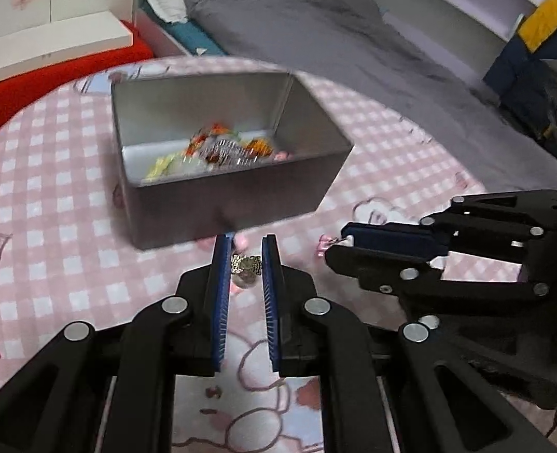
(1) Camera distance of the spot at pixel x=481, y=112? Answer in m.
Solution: 0.931 meters
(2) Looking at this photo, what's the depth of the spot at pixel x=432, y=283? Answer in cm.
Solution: 12.2 centimeters
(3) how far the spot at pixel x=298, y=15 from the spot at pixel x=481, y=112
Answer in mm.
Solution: 774 millimeters
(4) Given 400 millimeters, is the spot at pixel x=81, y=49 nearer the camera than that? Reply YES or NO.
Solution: NO
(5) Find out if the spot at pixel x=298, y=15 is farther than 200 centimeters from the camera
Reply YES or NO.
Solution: NO
